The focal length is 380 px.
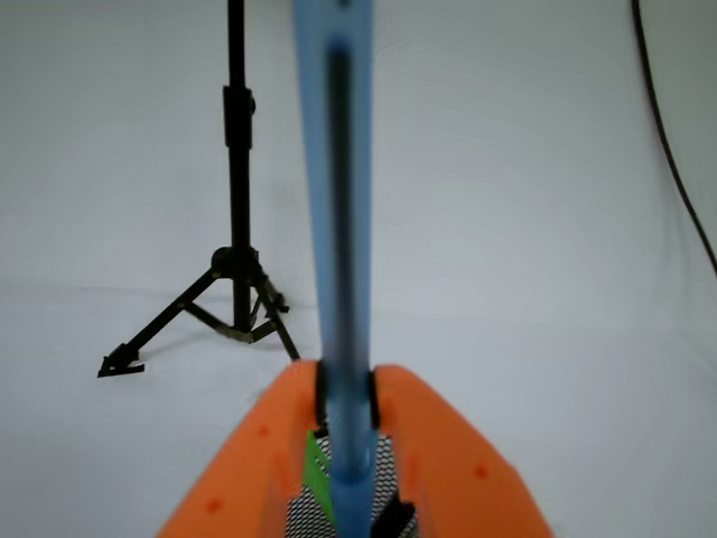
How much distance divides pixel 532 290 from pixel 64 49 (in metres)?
0.529

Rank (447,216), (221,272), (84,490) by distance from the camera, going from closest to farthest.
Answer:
1. (84,490)
2. (221,272)
3. (447,216)

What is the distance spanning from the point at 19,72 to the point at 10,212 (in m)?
0.134

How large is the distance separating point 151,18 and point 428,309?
1.279 feet

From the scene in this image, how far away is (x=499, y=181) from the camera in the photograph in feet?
1.338

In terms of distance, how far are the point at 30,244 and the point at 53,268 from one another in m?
0.031

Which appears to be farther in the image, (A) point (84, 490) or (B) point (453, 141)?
(B) point (453, 141)

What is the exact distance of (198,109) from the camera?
1.173 feet

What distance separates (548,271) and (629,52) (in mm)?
232

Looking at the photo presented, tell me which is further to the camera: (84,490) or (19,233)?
(19,233)

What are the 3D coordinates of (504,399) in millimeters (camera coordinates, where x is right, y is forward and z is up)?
(119, 341, -110)

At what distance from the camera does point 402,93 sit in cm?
36.9

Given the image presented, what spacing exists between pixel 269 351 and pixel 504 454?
218 millimetres

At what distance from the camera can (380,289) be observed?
440mm

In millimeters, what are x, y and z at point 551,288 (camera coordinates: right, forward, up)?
(216, 459, -15)

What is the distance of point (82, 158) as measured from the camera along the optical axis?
365 millimetres

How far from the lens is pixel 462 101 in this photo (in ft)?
1.233

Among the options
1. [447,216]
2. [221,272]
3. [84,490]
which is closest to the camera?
[84,490]

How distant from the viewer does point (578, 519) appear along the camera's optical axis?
243 millimetres

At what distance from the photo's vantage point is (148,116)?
357 mm

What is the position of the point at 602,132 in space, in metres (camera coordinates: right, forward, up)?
(0.239, 0.397, 0.148)

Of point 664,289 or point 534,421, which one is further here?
point 664,289

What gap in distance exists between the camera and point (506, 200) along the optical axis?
1.365ft
